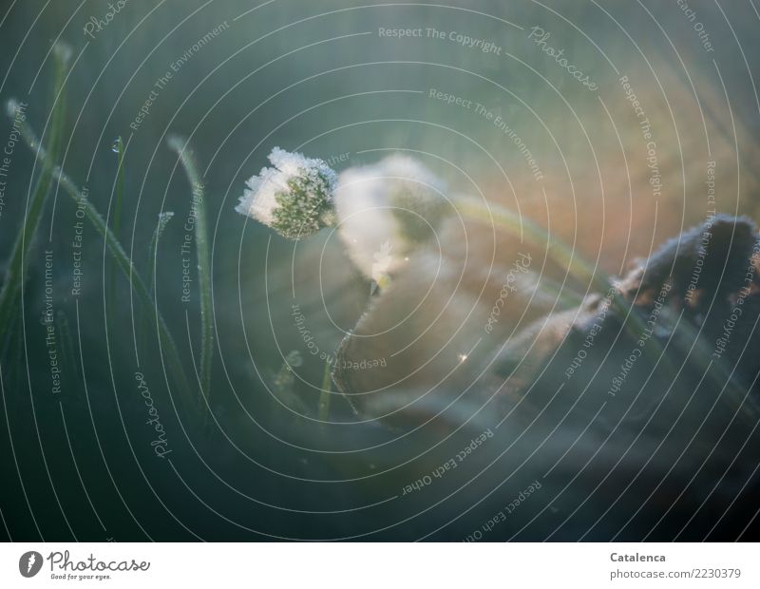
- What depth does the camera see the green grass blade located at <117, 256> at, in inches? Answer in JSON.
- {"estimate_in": 4.7}
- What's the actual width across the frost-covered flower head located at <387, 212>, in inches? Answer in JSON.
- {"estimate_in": 0.5}
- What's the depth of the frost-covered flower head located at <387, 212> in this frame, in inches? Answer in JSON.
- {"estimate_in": 4.9}
